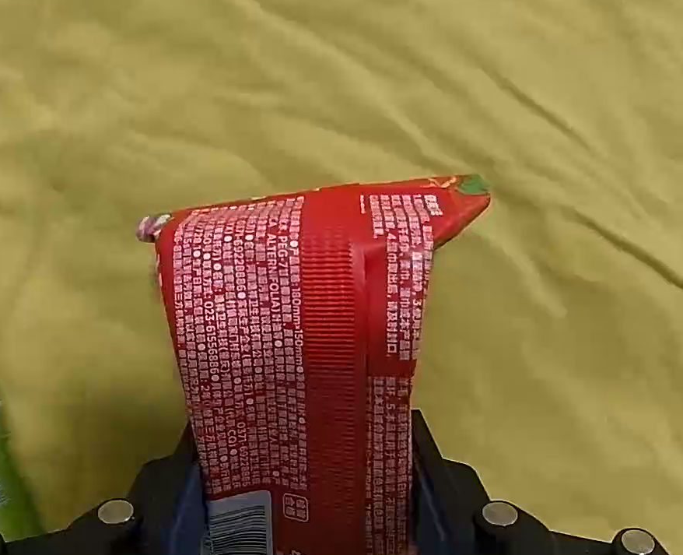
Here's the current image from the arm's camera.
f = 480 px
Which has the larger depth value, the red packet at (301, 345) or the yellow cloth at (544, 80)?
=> the yellow cloth
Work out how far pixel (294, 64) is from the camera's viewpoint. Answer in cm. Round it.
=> approx. 12 cm
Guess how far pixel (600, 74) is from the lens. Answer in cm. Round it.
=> approx. 13 cm
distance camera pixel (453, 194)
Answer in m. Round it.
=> approx. 0.09 m
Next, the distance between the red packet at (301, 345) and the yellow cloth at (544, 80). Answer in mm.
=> approx. 106 mm
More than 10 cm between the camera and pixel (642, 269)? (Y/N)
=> Y
